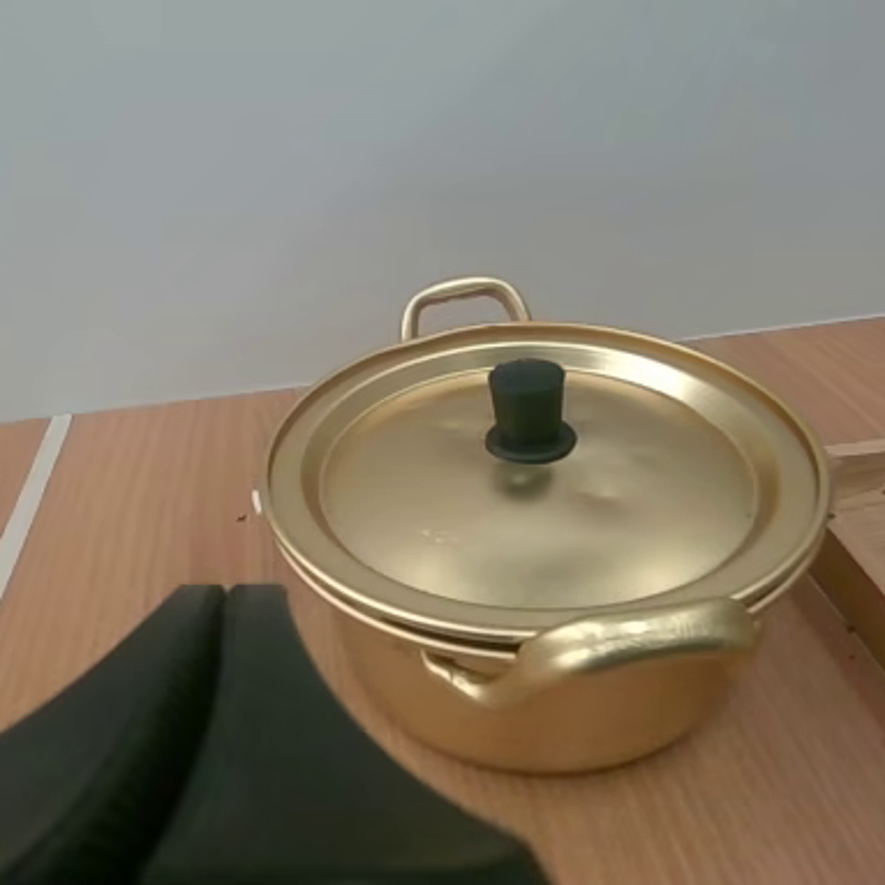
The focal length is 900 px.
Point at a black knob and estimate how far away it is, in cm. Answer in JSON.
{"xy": [530, 407], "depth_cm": 26.8}
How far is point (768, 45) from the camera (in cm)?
41.3
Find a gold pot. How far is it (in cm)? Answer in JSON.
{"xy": [553, 585], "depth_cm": 23.4}
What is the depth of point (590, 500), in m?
0.258
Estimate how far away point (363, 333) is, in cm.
48.6
